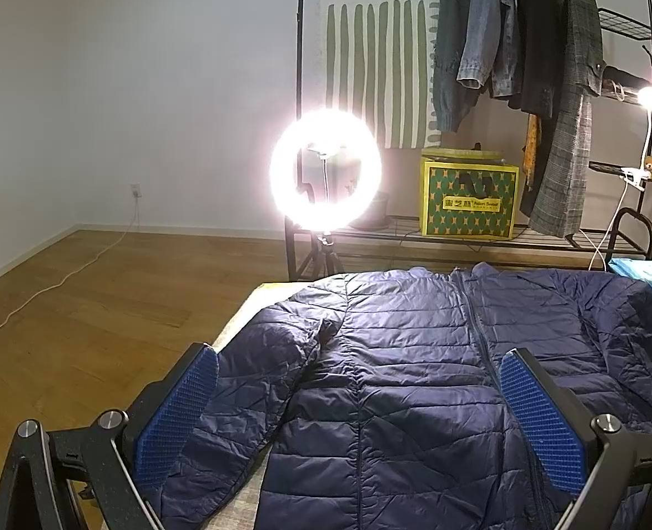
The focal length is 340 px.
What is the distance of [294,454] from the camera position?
0.373 meters

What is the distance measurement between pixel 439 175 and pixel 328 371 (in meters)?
0.838

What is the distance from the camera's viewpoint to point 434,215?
3.739ft

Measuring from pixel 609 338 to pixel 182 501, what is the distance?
2.296 ft

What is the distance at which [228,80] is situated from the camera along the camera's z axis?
142.9cm

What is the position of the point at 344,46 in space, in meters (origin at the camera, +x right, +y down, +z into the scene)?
(0.049, -0.749, 1.006)

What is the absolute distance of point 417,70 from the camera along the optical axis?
39.06 inches

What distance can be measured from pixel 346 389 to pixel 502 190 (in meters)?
0.934

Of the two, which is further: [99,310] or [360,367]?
[99,310]

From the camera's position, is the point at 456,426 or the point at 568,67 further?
the point at 568,67

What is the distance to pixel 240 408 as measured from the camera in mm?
452

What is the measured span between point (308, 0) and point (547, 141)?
0.977 metres

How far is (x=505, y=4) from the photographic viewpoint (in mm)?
600

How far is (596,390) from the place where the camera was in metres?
0.385

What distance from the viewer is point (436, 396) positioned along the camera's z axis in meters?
0.401

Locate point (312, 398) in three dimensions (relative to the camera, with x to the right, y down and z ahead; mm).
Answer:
(-21, 181, 442)

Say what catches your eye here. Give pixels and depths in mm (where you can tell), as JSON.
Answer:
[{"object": "yellow-green box", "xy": [468, 200], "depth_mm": 1090}, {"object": "bright ring light", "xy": [327, 170]}, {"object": "navy quilted puffer jacket", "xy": [410, 400], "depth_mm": 404}]

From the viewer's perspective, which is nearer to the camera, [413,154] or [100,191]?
[413,154]
